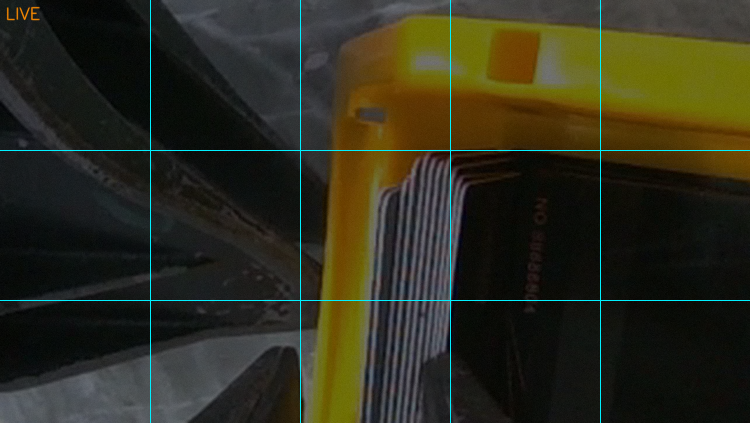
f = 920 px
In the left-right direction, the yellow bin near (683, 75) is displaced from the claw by 0.037 metres to the right.
